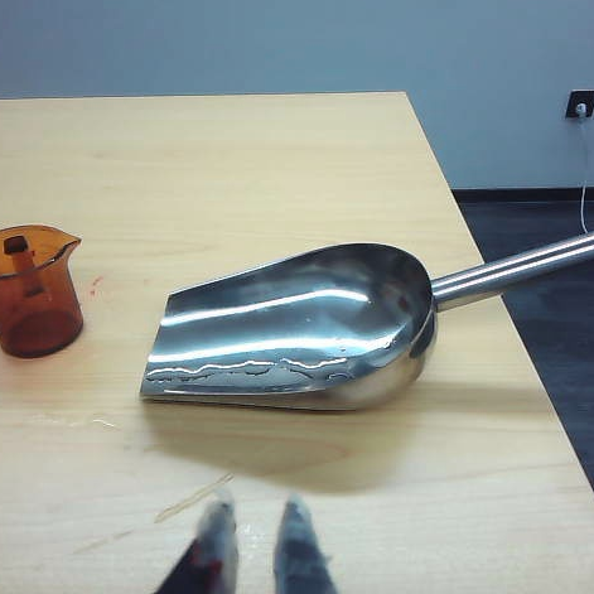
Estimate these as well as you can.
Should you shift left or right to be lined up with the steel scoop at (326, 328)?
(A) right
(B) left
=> A
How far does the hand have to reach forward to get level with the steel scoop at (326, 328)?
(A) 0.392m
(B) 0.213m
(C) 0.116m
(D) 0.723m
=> B
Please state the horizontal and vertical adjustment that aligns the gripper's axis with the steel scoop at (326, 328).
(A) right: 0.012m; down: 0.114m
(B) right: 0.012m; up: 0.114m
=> A
